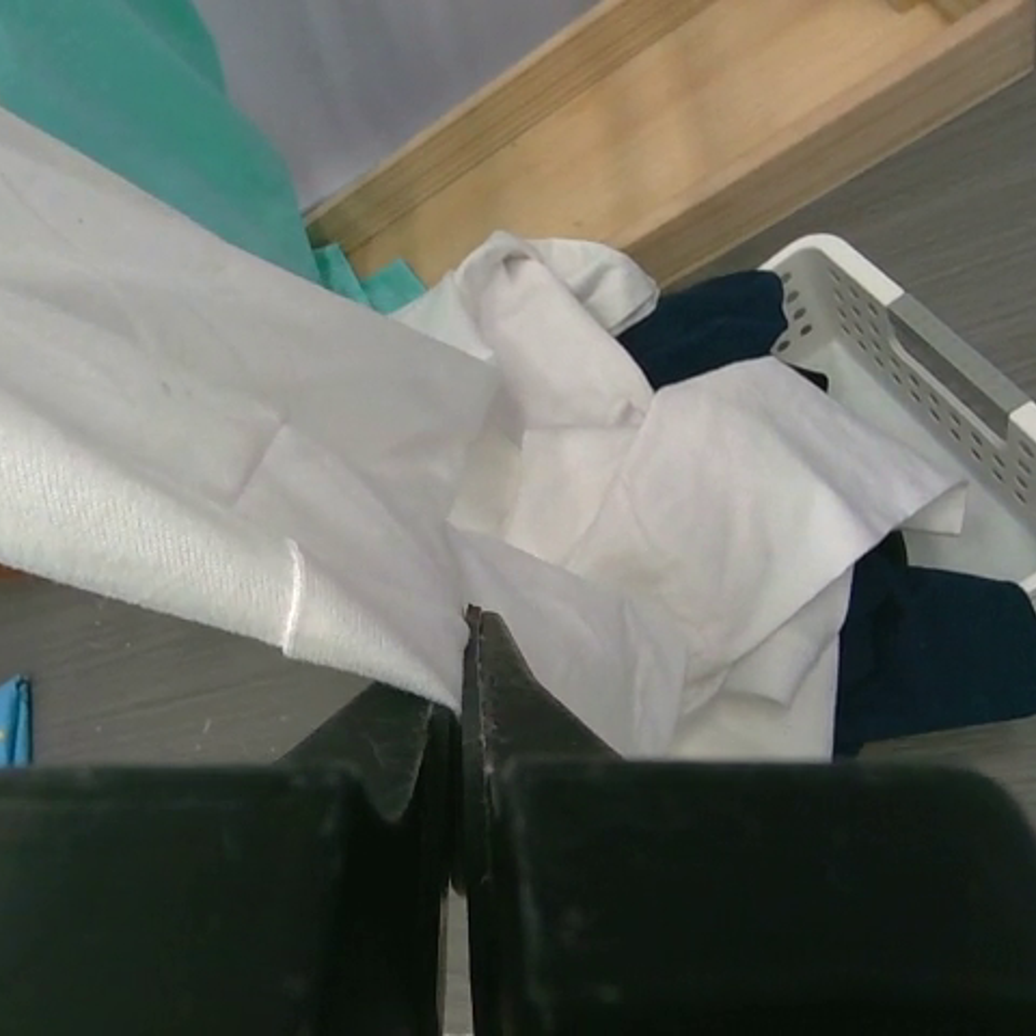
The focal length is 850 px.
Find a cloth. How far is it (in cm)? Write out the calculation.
Position in the image: (946, 648)
Endpoints: (841, 653), (1034, 613)
Size in pixels = sqrt((1034 - 841)^2 + (653 - 613)^2) = 197 px
Physical size ≈ 7.4 cm
Distance from the camera = focal length * physical size / size in pixels = 850 * 7.4 / 197 = 31.9 cm
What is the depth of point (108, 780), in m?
0.034
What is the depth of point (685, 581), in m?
0.291
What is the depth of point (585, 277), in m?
0.421
